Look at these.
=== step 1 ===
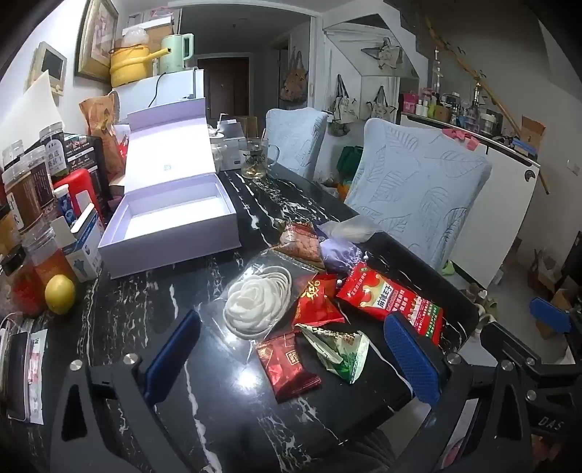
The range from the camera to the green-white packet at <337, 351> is 17.8 centimetres.
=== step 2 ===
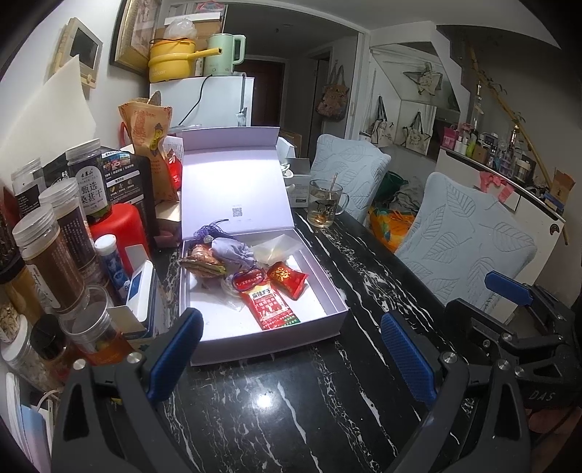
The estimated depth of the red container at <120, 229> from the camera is 24.5 centimetres.
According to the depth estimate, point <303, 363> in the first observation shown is 19.0 centimetres from the camera.
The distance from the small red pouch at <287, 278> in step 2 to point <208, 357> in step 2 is 18.4 centimetres.
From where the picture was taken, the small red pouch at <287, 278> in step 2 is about 37.3 centimetres away.
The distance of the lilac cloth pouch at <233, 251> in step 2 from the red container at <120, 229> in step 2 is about 17.9 centimetres.
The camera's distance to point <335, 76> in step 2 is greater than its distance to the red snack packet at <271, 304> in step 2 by 153.4 centimetres.
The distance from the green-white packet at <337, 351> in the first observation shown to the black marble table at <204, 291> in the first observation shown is 17.5 centimetres.
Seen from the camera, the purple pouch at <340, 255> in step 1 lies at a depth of 27.9 centimetres.
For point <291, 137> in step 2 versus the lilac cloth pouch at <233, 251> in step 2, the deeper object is point <291, 137> in step 2.
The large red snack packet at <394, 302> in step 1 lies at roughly 22.7 centimetres from the camera.
